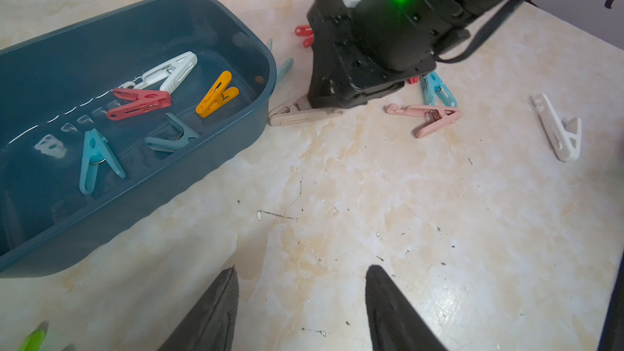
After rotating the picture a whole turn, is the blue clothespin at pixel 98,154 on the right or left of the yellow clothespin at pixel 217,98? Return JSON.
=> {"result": "left"}
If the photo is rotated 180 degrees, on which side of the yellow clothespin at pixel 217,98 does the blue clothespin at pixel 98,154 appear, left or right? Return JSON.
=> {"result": "right"}
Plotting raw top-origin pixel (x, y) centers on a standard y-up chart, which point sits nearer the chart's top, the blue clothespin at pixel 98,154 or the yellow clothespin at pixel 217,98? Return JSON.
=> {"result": "the blue clothespin"}
